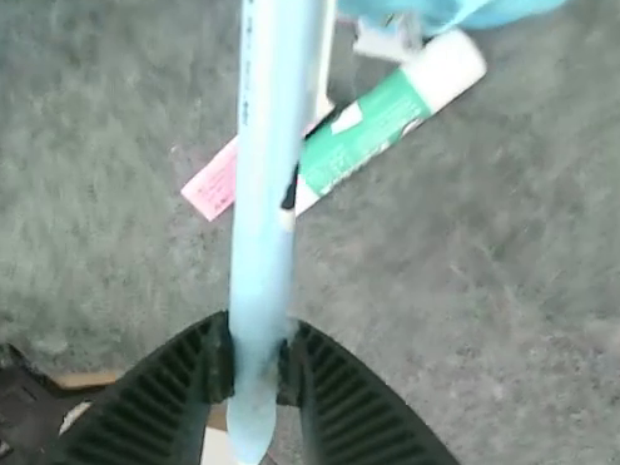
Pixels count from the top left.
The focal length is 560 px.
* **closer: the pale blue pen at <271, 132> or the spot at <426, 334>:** pale blue pen at <271, 132>
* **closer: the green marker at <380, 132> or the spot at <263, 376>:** spot at <263, 376>
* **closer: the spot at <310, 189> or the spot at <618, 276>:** spot at <310, 189>
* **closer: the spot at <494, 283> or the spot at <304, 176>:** spot at <304, 176>
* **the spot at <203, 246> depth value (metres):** 0.220
